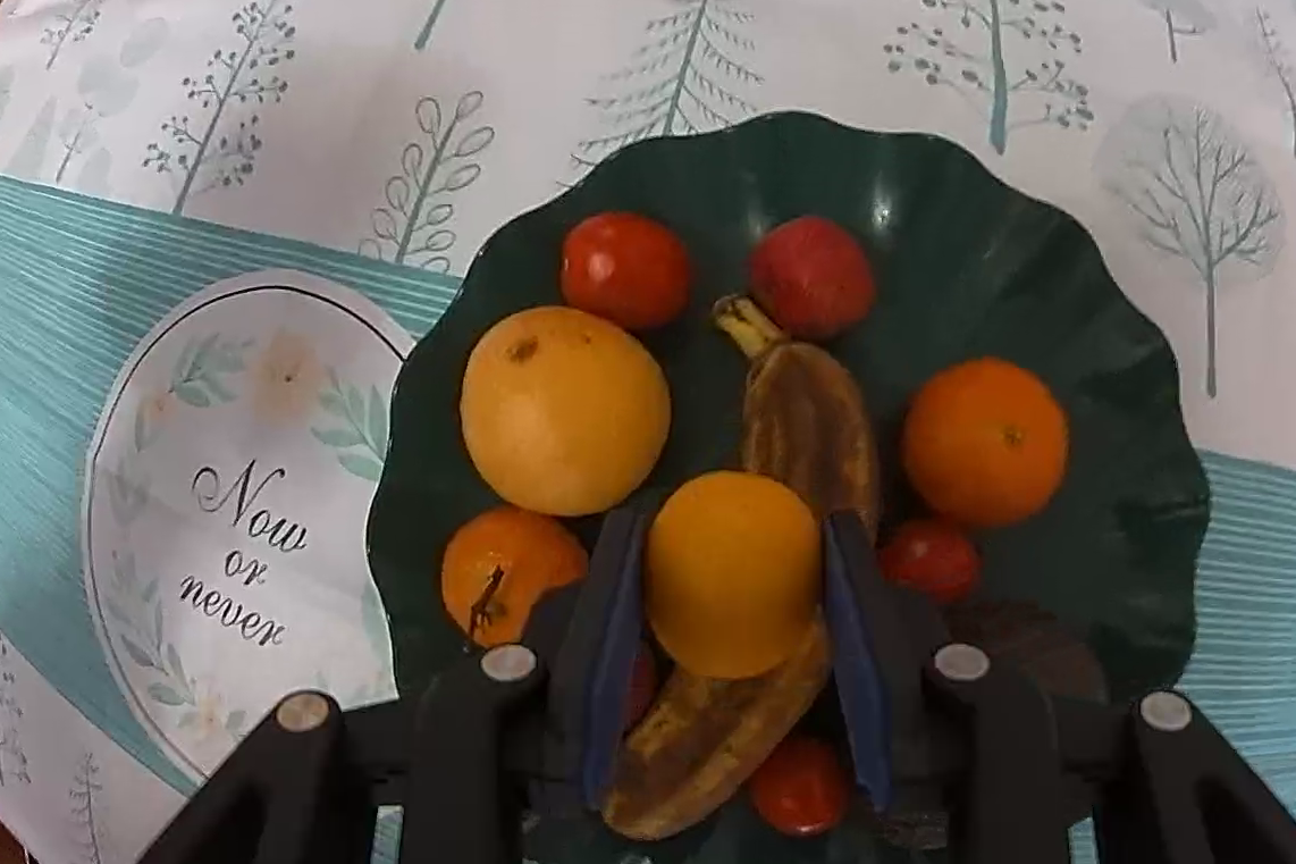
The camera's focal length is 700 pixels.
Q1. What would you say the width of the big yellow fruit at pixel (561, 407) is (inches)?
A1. approx. 2.0 inches

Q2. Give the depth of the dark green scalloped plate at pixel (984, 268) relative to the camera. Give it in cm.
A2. approx. 19.9 centimeters

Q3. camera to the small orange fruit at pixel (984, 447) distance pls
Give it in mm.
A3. approx. 164 millimeters

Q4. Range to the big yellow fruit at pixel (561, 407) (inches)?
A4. approx. 6.0 inches

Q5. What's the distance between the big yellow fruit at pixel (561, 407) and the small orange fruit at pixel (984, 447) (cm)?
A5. approx. 10.2 centimeters

